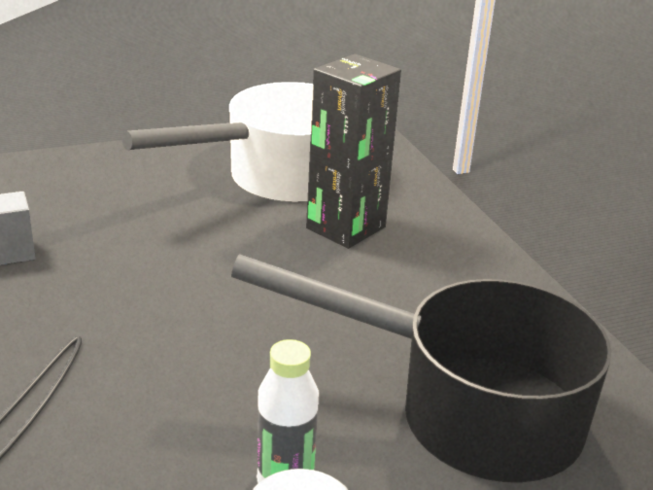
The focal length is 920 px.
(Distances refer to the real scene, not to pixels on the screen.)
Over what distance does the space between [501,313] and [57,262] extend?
1.616 ft

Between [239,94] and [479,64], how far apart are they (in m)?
1.742

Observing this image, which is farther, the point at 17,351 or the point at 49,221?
the point at 49,221

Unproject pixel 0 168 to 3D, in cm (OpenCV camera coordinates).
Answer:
(-43.1, -10.1, 121.6)

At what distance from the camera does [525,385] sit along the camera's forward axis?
0.886 metres

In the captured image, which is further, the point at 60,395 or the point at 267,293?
the point at 267,293

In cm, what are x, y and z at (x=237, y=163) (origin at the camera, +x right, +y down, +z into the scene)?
(-11.5, -10.5, 119.7)

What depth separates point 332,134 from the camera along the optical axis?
3.399 feet

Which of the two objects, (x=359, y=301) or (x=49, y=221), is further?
(x=49, y=221)

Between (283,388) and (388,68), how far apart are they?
459 mm

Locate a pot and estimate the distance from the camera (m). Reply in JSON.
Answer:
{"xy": [488, 354], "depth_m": 0.915}

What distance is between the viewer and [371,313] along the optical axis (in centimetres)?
81.4

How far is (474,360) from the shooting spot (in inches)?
36.01

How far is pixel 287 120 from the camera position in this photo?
1297 millimetres

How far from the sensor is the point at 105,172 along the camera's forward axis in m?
1.222

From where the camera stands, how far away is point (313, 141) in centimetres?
106.0

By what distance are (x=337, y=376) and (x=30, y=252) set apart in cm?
38.6

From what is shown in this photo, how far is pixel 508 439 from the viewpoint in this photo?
2.478ft

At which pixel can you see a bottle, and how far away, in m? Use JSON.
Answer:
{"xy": [287, 412], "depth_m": 0.705}
